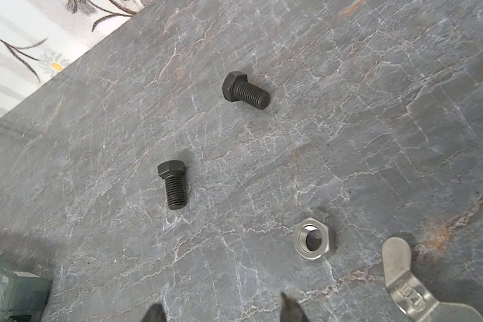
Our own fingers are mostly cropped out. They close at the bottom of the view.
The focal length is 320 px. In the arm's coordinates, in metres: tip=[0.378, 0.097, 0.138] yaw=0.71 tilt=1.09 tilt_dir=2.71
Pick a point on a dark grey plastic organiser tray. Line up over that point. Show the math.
Dark grey plastic organiser tray: pixel (33, 293)
Spot straight below the gripper: (356, 315)
Gap right in the picture: about -0.358 m
Gap up in the picture: about 0.021 m
Picture right, in the arm's axes = (cos(yaw), sin(yaw)) = (cos(0.71), sin(0.71)) = (0.758, 0.652)
Picture up, in the arm's axes = (-sin(yaw), cos(yaw)) = (-0.652, 0.758)
Move = gap right * picture right + gap up * picture up = -0.358 * (0.758, 0.652) + 0.021 * (-0.652, 0.758) = (-0.285, -0.217) m
Target = tip + move = (0.378, 0.097) + (-0.285, -0.217) = (0.093, -0.120) m
Distance to move = sqrt((-0.285)^2 + (-0.217)^2) = 0.358 m
Lined up before moving (within 0.02 m)? 0.358 >= 0.02, so no
